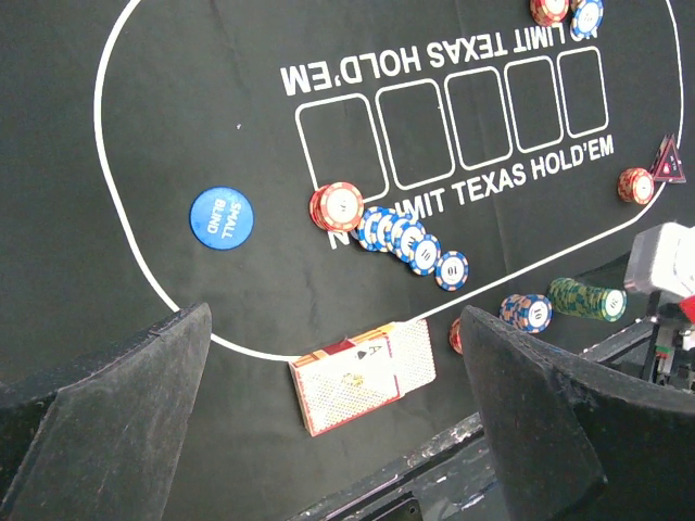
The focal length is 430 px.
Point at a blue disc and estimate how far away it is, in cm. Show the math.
Location: (220, 212)
Endpoints: (190, 218), (253, 218)
Span in pixels = 253 − 190 = 63 px
Actual span ≈ 4.8 cm
Distance = focal length × actual span ÷ span in pixels = 430 × 4.8 ÷ 63 = 32.8 cm
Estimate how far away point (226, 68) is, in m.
0.330
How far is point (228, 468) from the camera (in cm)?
36.0
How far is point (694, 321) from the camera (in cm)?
23.2
